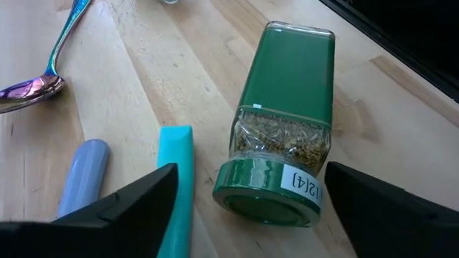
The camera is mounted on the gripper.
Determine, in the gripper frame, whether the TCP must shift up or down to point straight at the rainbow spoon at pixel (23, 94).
up

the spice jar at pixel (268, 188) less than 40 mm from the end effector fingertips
yes

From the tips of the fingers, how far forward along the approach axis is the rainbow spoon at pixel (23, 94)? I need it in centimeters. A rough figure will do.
about 4 cm

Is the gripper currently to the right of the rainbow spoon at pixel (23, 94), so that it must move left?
yes

